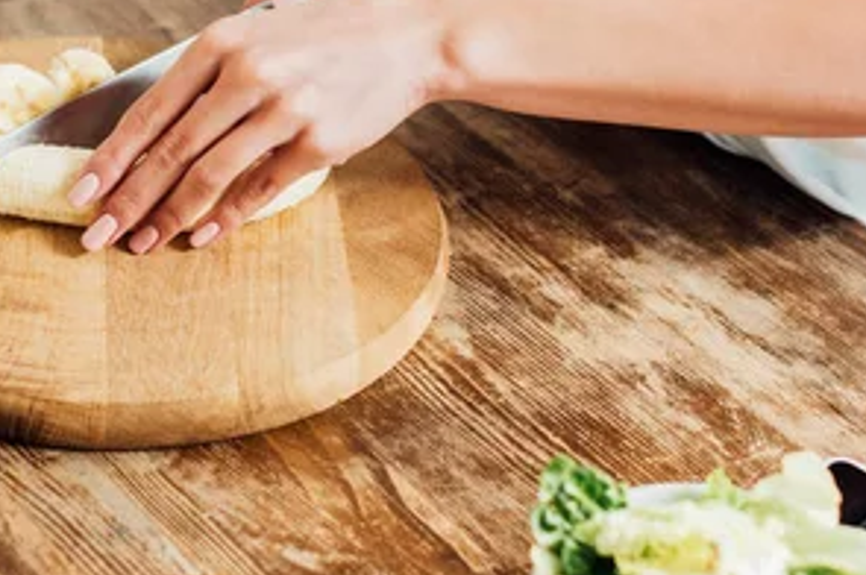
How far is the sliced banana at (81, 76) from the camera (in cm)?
130.6
